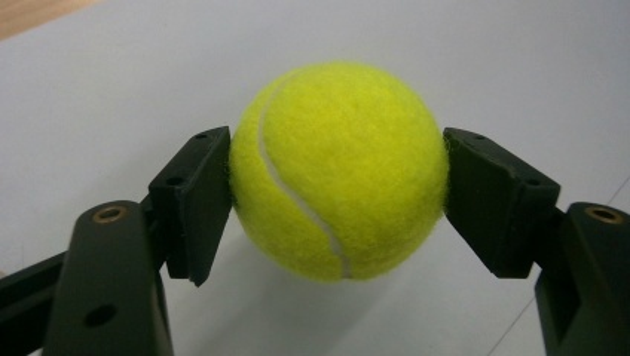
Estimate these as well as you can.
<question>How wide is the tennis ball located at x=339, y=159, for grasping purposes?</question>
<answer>6.6 centimeters</answer>
